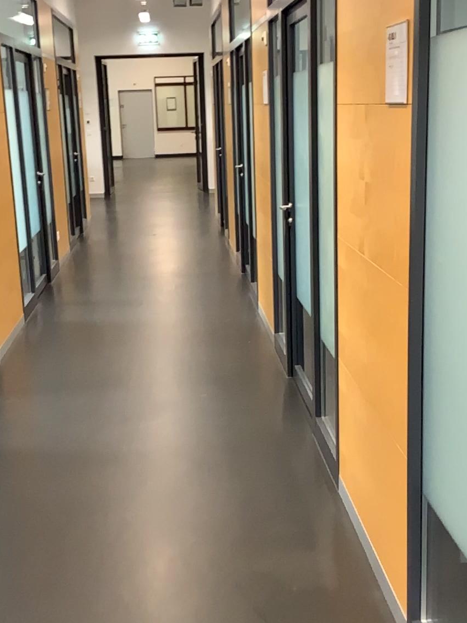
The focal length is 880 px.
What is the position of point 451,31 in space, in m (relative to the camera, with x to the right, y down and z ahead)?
(0.51, -0.66, 2.06)

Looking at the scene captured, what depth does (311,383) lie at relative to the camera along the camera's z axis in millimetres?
4890

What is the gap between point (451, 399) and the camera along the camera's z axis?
2.08 m

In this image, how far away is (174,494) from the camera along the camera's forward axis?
12.1ft

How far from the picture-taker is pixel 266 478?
12.5ft

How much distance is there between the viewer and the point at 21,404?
15.8 feet

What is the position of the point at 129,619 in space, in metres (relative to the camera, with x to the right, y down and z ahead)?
(-0.33, 0.98, 2.82)

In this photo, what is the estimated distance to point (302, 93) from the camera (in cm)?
463

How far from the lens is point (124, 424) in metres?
4.47

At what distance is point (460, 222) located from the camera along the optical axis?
1.96m

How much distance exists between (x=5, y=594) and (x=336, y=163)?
6.00 feet

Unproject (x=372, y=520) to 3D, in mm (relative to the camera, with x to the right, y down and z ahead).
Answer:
(485, 722, 3073)

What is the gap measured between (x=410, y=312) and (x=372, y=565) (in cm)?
105

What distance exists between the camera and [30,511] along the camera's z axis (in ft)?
11.7
